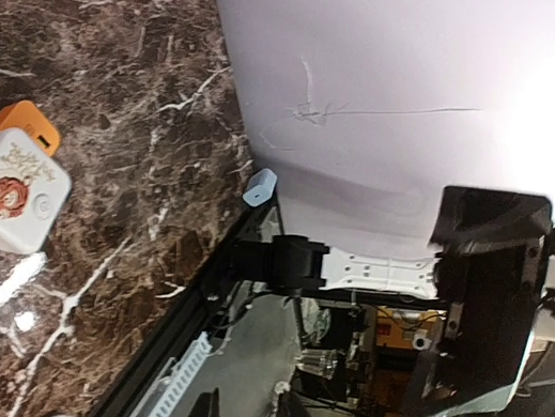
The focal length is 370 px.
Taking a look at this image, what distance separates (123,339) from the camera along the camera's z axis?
0.360m

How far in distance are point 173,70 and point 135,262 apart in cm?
24.0

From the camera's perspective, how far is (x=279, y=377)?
0.835 metres

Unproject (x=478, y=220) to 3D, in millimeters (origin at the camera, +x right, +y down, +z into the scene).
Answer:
(107, 6, 175)

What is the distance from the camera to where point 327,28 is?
0.548m

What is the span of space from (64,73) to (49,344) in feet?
0.809

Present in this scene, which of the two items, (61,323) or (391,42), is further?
(391,42)

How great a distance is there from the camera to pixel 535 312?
0.166m

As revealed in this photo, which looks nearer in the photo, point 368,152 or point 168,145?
point 168,145

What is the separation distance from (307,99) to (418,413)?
0.563m

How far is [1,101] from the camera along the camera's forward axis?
0.721 feet

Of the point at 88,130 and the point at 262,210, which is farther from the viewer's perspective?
the point at 262,210

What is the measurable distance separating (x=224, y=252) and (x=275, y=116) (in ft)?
0.907

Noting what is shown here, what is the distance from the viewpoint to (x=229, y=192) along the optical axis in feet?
1.885

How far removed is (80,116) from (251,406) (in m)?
0.645

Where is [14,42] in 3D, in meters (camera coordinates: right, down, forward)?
(-0.209, -0.137, 0.221)

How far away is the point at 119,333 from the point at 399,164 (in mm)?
529

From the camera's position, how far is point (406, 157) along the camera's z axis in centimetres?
62.7

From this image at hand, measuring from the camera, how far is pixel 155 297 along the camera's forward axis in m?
0.413

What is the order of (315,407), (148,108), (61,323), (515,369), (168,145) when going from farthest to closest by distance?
1. (315,407)
2. (168,145)
3. (148,108)
4. (61,323)
5. (515,369)

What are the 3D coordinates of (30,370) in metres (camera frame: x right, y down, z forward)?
(-0.211, 0.142, 0.246)

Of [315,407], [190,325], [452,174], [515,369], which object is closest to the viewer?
[515,369]

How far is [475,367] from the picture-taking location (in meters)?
0.187
